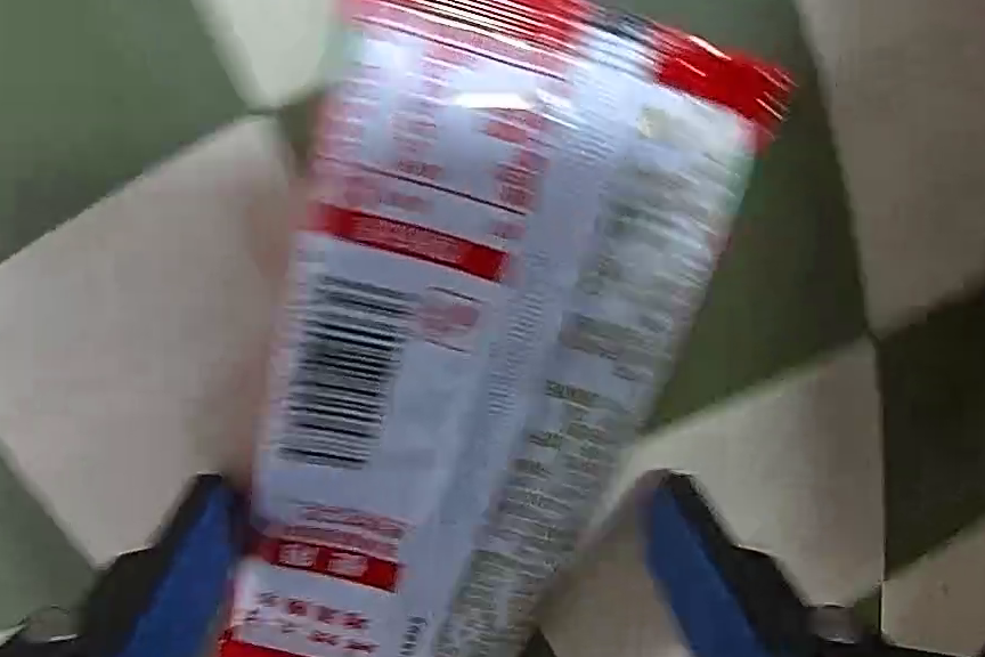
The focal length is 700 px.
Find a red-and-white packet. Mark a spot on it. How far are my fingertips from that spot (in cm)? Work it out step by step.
Where the fingertips would meet: pixel (437, 476), depth ≈ 13.1 cm
Red-and-white packet: pixel (532, 167), depth ≈ 10.0 cm
Ahead = object depth - fingertip depth = 10.0 - 13.1 = -3.1 cm
Right of the fingertips ≈ 1.4 cm
Down from the fingertips ≈ -5.3 cm
Distance = √(ahead² + right² + down²) = √((-3.1)² + 1.4² + (-5.3)²) = 6.3 cm
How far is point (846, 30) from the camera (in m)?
0.095
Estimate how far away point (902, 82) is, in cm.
9.8
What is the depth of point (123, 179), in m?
0.105
